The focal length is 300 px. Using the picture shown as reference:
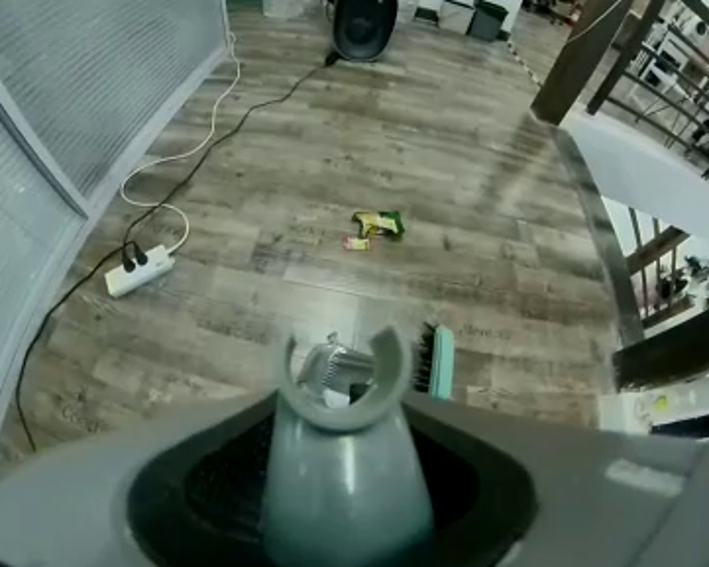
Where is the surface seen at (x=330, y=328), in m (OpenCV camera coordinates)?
(-0.065, 0.129, 0.844)

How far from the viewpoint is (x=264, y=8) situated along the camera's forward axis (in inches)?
66.68

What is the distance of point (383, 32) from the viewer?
141.1cm

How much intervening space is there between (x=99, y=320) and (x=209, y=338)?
1.227 ft

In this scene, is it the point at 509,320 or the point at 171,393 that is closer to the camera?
the point at 171,393

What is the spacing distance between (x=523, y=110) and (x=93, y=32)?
2189 millimetres

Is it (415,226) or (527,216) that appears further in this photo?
(527,216)

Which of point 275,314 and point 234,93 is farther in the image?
point 234,93

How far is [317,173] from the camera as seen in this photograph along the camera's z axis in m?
1.076

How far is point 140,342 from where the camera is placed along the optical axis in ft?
2.374

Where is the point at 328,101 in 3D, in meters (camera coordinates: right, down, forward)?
(-0.108, -0.898, 1.295)

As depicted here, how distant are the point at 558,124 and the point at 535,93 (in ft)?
1.324

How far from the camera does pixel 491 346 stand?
0.897 meters

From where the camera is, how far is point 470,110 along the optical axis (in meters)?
1.442

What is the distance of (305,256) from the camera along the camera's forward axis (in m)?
0.925

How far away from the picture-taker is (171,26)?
882 mm

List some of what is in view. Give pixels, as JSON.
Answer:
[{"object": "grey dustpan handle", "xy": [342, 424]}]

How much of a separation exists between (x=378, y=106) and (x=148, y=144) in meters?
1.108
